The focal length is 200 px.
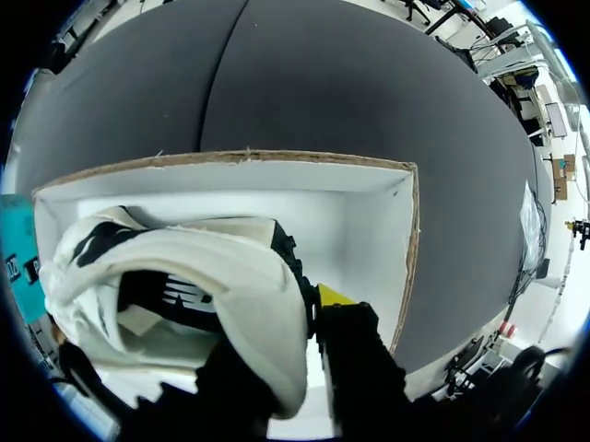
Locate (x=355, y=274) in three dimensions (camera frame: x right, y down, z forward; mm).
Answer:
(51, 52, 165)

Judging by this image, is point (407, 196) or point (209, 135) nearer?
point (407, 196)

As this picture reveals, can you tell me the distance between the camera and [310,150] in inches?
7.20

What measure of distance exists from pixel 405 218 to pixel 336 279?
4.62 inches

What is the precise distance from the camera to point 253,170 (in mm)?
94

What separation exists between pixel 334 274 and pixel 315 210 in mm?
70

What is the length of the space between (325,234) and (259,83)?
0.576 ft

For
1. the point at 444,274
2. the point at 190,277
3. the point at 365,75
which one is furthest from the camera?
the point at 444,274

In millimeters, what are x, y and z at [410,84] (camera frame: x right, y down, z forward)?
(160, -190, 196)

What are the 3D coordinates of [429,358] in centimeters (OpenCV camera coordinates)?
(27.0, 29.6, 25.2)

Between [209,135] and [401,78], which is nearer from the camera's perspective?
[209,135]

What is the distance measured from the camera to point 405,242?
3.80 inches

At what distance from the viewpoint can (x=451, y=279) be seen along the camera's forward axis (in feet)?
0.76

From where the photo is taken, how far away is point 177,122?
0.16 metres

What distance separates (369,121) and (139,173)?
217 mm

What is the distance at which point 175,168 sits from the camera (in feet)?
0.26

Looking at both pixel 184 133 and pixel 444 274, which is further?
pixel 444 274

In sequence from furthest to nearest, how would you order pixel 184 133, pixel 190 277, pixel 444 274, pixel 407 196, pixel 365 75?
pixel 444 274 → pixel 365 75 → pixel 184 133 → pixel 407 196 → pixel 190 277

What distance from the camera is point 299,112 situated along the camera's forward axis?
0.18 meters

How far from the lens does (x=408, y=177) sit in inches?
3.66

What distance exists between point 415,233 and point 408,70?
0.890ft

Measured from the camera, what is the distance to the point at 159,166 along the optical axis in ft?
0.24

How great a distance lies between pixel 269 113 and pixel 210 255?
15.4 cm
